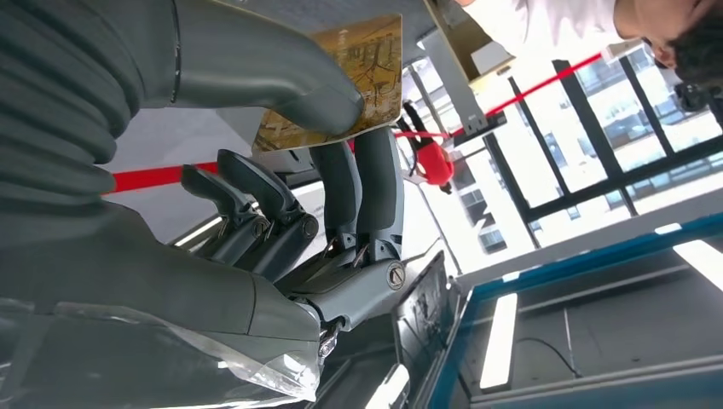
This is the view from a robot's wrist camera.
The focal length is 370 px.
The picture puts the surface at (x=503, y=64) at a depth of 2.27 m.
